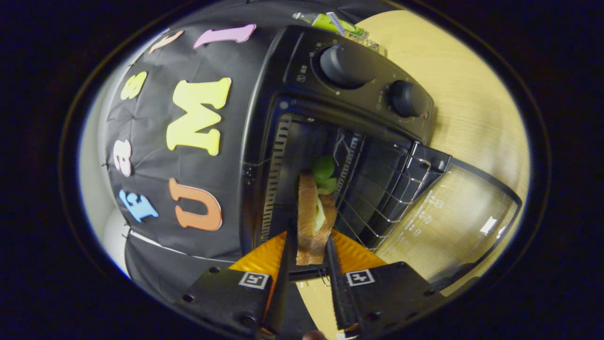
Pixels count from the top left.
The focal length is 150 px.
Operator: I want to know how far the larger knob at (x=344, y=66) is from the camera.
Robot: 71 mm
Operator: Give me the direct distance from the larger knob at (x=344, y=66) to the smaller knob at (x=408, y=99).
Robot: 58 mm
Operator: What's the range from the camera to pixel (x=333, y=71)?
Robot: 75 mm
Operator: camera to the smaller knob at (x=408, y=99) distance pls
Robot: 84 mm
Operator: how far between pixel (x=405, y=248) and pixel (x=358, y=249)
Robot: 105 mm
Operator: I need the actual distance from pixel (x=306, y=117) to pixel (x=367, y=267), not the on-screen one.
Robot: 120 mm
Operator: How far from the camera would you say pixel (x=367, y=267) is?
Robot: 71 mm
